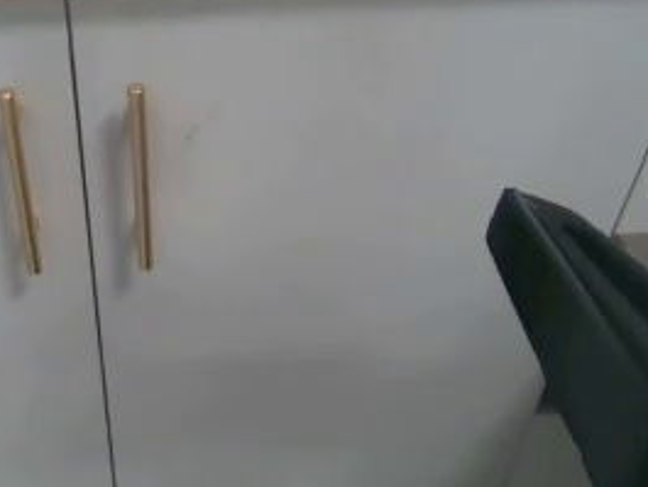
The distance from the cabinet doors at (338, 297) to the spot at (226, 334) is 0.087 meters.
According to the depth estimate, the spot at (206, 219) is 0.535 meters from the camera.
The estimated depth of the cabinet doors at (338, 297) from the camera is 0.612 meters.
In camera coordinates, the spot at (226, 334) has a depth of 0.613 meters.
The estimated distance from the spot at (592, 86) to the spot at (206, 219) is 0.247 meters.
